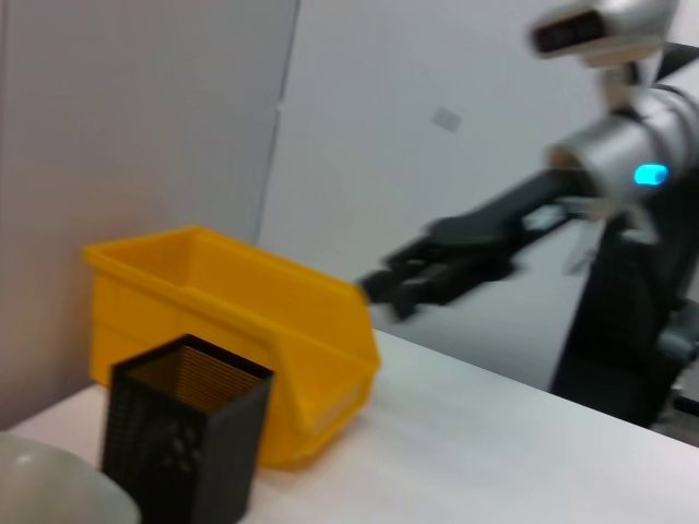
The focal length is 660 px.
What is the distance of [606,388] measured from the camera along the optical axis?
1.498m

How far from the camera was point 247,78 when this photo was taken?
2.322ft

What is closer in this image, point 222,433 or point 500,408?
point 222,433

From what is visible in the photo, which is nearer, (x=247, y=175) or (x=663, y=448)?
(x=663, y=448)

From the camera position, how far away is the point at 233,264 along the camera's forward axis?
0.614 meters

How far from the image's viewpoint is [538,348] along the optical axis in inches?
31.40

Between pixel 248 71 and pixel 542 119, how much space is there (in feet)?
1.065

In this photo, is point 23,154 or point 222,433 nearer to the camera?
point 222,433

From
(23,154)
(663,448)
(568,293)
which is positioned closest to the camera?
(23,154)

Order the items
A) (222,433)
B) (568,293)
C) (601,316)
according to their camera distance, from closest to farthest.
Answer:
1. (222,433)
2. (568,293)
3. (601,316)

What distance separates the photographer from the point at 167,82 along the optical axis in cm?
58.4

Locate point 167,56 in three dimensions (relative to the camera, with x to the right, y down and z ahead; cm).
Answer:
(-14.9, -17.9, 57.3)

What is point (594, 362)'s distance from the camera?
5.335ft

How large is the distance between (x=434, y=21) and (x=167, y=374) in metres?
0.504

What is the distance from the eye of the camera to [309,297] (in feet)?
1.920

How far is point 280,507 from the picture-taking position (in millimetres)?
466

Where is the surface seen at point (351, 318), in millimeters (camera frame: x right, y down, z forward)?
(8, 46, 572)

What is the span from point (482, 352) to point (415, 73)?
341 mm

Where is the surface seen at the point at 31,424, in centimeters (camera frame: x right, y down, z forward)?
(-22.7, 11.7, 49.1)

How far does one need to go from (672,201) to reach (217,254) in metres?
1.450

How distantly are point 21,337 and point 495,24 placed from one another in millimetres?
560

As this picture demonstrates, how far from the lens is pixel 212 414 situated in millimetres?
360

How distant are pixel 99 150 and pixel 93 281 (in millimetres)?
112
